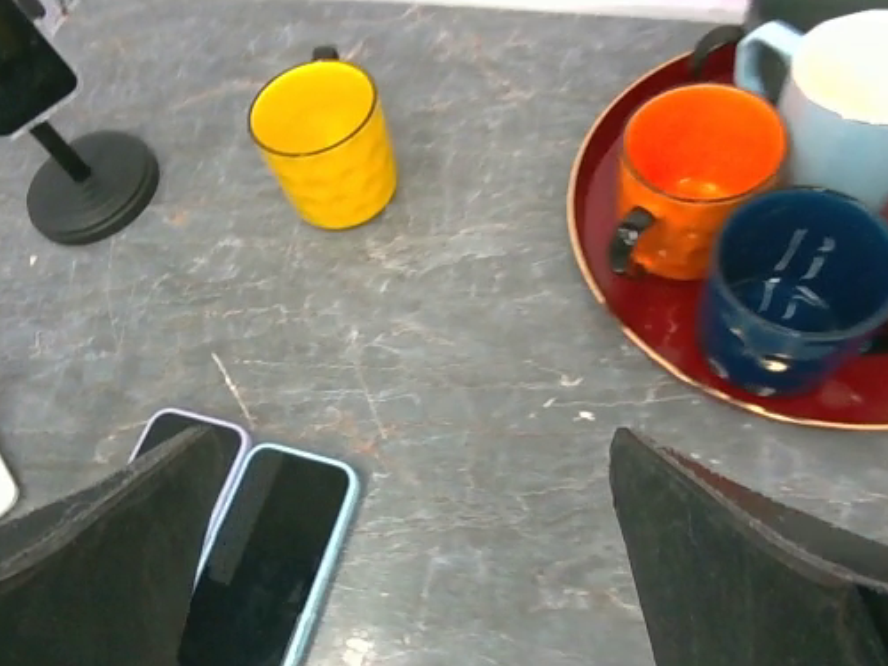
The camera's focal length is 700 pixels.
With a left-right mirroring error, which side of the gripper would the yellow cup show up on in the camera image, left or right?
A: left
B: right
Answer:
B
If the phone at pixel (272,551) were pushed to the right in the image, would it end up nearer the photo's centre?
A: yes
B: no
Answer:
A
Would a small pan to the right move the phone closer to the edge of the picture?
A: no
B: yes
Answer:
B
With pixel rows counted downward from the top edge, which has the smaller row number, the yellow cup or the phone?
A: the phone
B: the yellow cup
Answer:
B
